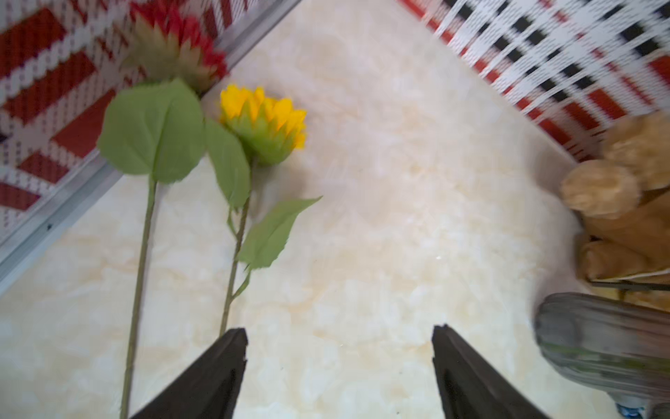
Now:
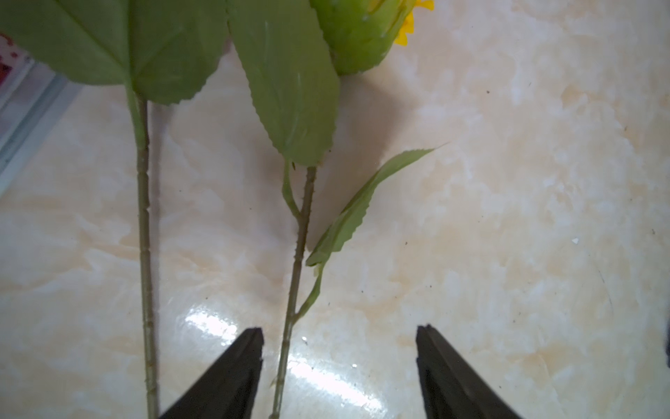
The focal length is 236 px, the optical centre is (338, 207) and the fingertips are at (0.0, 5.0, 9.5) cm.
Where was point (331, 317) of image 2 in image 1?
[263, 314]
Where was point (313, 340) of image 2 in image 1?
[251, 331]
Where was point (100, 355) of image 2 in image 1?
[97, 342]
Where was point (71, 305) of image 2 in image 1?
[85, 305]
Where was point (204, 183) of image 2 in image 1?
[183, 226]
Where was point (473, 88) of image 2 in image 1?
[351, 168]
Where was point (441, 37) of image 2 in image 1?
[329, 143]
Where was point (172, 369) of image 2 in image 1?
[147, 352]
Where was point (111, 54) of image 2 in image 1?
[145, 161]
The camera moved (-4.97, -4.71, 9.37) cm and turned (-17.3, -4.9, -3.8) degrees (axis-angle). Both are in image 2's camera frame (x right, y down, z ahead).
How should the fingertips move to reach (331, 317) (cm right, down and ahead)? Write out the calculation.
In image 1: (263, 314)
Lens distortion: small
Corrected for the turn = (263, 314) rotated by (17.3, 4.9, 3.8) degrees = (286, 231)
Disparity in y = 231 − 317 = -86 px
Pixels from centre = 231 − 207 = 24 px
Depth = (focal length × move down − pixels from centre × move ahead) / disparity = (236 × (-4.71) − 24 × 9.37) / (-86) = (-1111.56 − 224.88) / (-86) = -1336.44 / (-86) = 15.5 cm
Right of the camera ≈ -0.4 cm
Down from the camera ≈ 6.9 cm
Offset = (right, down, depth) − fingertips = (-0.4, 6.9, 15.5) − (0.0, 5.0, 9.5) = (-0.4, 1.9, 6.0) cm
Is that point where the fingertips would close? no
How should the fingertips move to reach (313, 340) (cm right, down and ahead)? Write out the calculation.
In image 1: (251, 331)
Lens distortion: small
Corrected for the turn = (251, 331) rotated by (17.3, 4.9, 3.8) degrees = (276, 244)
Disparity in y = 244 − 340 = -96 px
Pixels from centre = 244 − 207 = 37 px
Depth = (focal length × move down − pixels from centre × move ahead) / disparity = (236 × (-4.71) − 37 × 9.37) / (-96) = (-1111.56 − 346.69) / (-96) = -1458.25 / (-96) = 15.2 cm
Right of the camera ≈ -1.6 cm
Down from the camera ≈ 8.1 cm
Offset = (right, down, depth) − fingertips = (-1.6, 8.1, 15.2) − (0.0, 5.0, 9.5) = (-1.6, 3.1, 5.7) cm
Is that point where the fingertips would close? no
